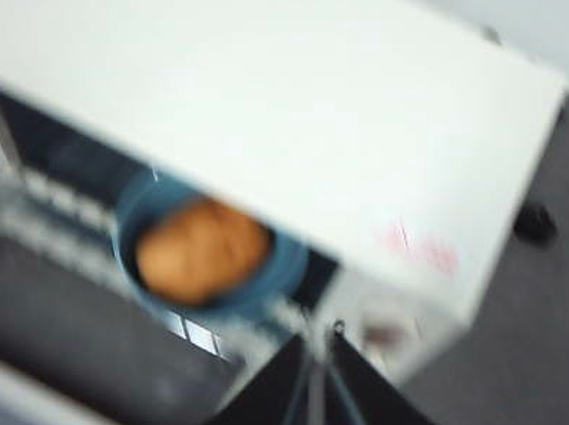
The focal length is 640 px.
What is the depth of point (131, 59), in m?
0.367
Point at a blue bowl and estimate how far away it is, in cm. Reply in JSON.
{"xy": [151, 196], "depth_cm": 40.3}
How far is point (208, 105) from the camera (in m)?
0.363
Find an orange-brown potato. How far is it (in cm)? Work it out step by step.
Pixel: (205, 248)
Endpoints: (177, 210), (224, 291)
Span in the image = √((224 − 177)² + (291 − 210)²) = 94 px
True span ≈ 5.9 cm
Distance from the camera = focal length × true span ÷ span in the image = 640 × 5.9 ÷ 94 = 40.2 cm
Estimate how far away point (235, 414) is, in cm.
9.4
